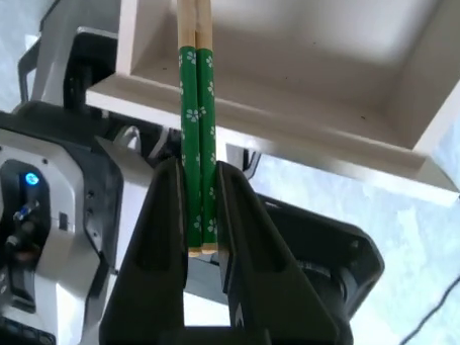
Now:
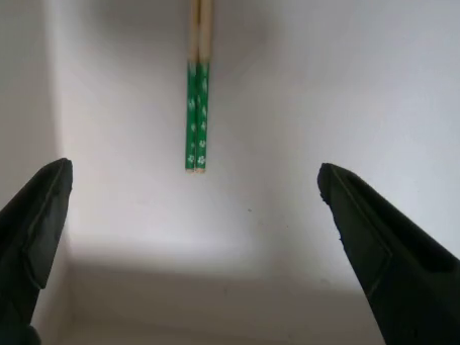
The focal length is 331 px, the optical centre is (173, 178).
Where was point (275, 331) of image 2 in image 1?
[279, 76]
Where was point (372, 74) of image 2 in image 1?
out of view
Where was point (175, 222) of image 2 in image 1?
out of view
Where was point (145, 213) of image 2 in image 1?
out of view
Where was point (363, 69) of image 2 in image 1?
out of view
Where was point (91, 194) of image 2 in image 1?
out of view
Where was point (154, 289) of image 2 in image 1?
[213, 40]
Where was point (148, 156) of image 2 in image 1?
out of view
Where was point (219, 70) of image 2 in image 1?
out of view
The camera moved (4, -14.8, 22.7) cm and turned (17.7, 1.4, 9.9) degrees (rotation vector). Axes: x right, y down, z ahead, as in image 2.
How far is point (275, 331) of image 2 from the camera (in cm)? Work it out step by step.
Match in image 1: (279, 76)
Lens distortion: small
Corrected for the turn = (279, 76) rotated by (-17.7, -1.4, -9.9) degrees = (256, 166)
Shift in y = 166 - 331 = -165 px
Pixels from centre = 166 - 178 = -12 px
Depth = (focal length × move down - pixels from centre × move ahead) / shift = (331 × (-14.8) - (-12) × 22.7) / (-165) = (-4898.8 - (-272.4)) / (-165) = -4626.4 / (-165) = 28.0 cm
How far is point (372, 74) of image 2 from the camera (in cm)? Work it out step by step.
Match in image 1: out of view, so can't triangulate
Depth by eye ≈ 20.9 cm
